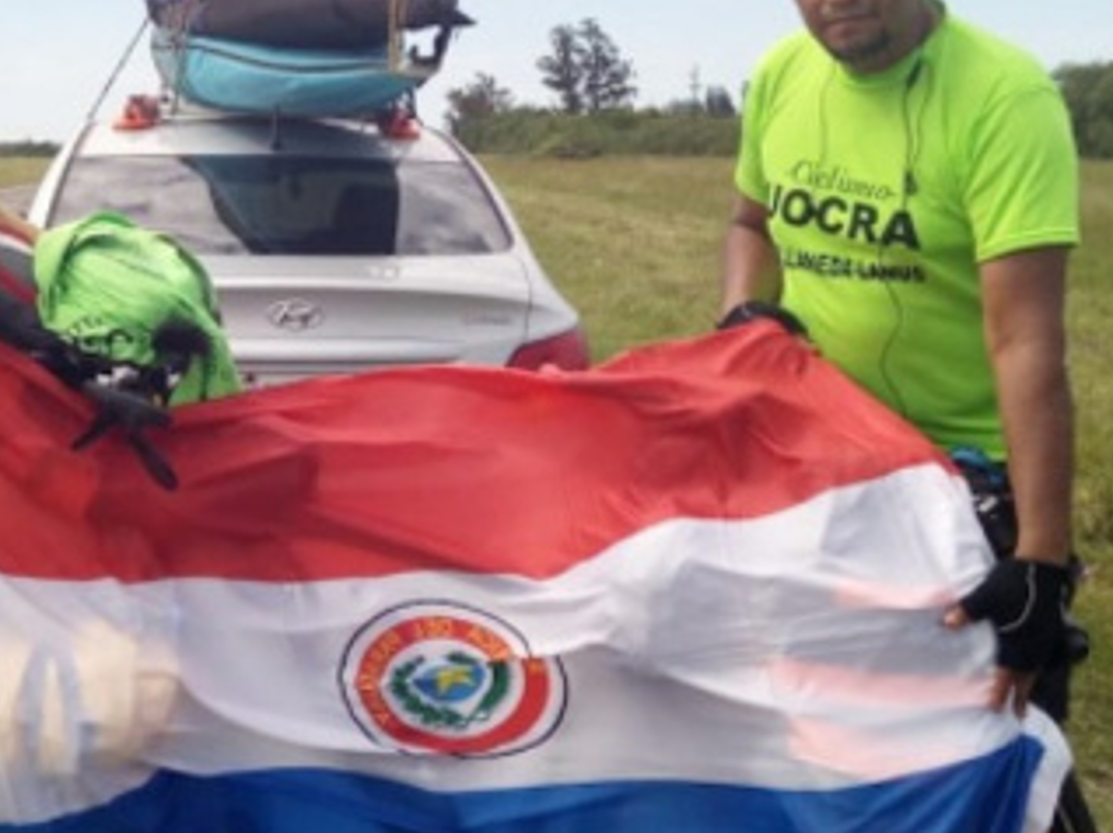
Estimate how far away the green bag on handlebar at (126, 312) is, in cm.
272.7
